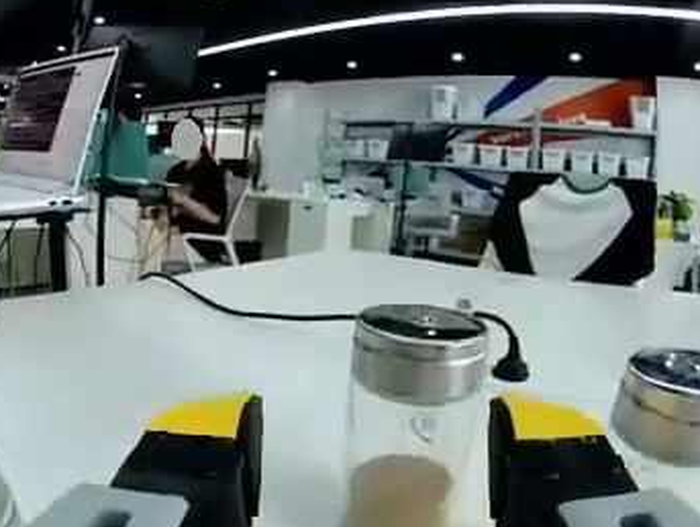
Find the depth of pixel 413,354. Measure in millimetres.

It's 147 mm away.

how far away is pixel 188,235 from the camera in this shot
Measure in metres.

Pixel 188,235 sits about 2.187 m away.

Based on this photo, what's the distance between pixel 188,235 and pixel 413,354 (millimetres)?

~2228 mm

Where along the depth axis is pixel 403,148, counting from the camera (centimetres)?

Close to 375.3 cm.

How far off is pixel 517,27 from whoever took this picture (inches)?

Roughly 156.2 in.

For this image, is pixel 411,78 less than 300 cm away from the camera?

nope

